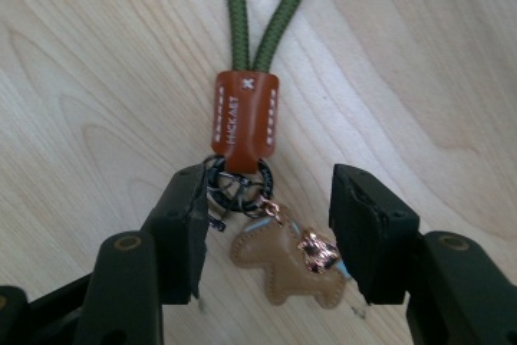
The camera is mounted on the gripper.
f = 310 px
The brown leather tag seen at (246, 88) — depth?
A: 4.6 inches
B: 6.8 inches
A
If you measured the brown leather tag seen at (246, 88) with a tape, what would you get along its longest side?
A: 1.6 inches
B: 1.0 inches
A
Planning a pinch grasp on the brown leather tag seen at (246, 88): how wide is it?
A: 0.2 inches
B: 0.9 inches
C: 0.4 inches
B
